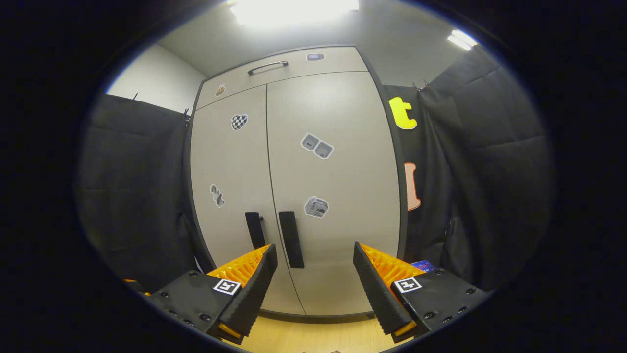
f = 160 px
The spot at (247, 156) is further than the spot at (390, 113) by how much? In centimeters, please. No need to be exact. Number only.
4
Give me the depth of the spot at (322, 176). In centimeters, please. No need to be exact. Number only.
29
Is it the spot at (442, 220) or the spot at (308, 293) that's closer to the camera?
spot at (308, 293)
